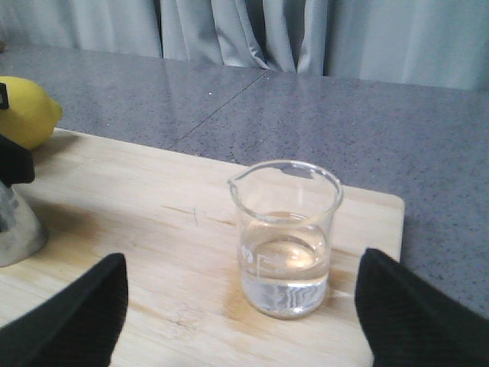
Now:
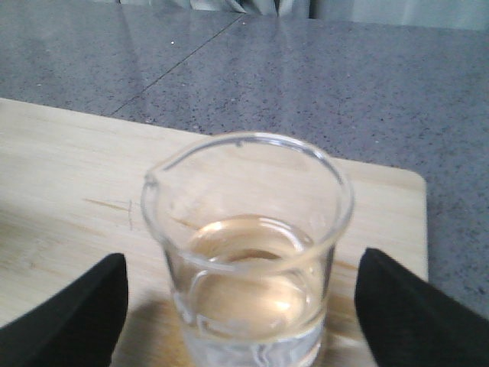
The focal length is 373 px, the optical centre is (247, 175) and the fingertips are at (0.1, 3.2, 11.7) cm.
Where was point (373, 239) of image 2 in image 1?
[363, 237]
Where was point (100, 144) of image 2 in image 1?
[167, 170]
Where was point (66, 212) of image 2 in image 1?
[151, 214]
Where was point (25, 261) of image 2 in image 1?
[129, 242]
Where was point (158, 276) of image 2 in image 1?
[219, 253]
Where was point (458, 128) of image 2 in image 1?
[438, 167]
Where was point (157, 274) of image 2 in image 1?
[218, 252]
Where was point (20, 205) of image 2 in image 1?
[118, 208]
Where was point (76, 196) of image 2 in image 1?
[156, 204]
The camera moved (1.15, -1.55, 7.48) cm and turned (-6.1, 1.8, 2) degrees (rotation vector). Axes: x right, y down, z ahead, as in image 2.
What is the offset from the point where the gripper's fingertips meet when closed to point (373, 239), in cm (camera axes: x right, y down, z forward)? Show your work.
In image 1: (363, 237)
Lens distortion: small
Without the rotation = (363, 237) rotated by (6.1, -1.8, -2) degrees = (350, 193)
Parallax in y = 193 − 239 = -46 px
Pixels from centre = 193 − 175 = 18 px
Depth = (focal length × move down − pixels from centre × move ahead) ÷ parallax = (373 × (-1.55) − 18 × 7.48) ÷ (-46) = (-578.15 − 134.64) ÷ (-46) = -712.79 ÷ (-46) = 15.5 cm
Right of the camera = (x − centre x) × depth ÷ focal length = (373 − 247) × 15.5 ÷ 373 = 5.2 cm
Down from the camera = (y − centre y) × depth ÷ focal length = (239 − 175) × 15.5 ÷ 373 = 2.7 cm
From the fingertips = (right, down, depth) − fingertips = (5.2, 2.7, 15.5) − (0.1, 3.2, 11.7) = (5.1, -0.5, 3.8) cm
Between the fingers? no
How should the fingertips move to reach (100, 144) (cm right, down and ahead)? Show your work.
In image 1: (167, 170)
Lens distortion: small
Without the rotation = (167, 170) rotated by (6.1, -1.8, -2) degrees = (153, 133)
Parallax in x = 153 − 100 = 53 px
Pixels from centre = 153 − 247 = -94 px
Depth = (focal length × move right − pixels from centre × move ahead) ÷ parallax = (373 × 1.15 − (-94) × 7.48) ÷ 53 = (428.95 − (-703.12)) ÷ 53 = 1132.07 ÷ 53 = 21.4 cm
Right of the camera = (x − centre x) × depth ÷ focal length = (100 − 247) × 21.4 ÷ 373 = -8.4 cm
Down from the camera = (y − centre y) × depth ÷ focal length = (144 − 175) × 21.4 ÷ 373 = -1.8 cm
From the fingertips = (right, down, depth) − fingertips = (-8.4, -1.8, 21.4) − (0.1, 3.2, 11.7) = (-8.5, -5.0, 9.7) cm
Between the fingers? no
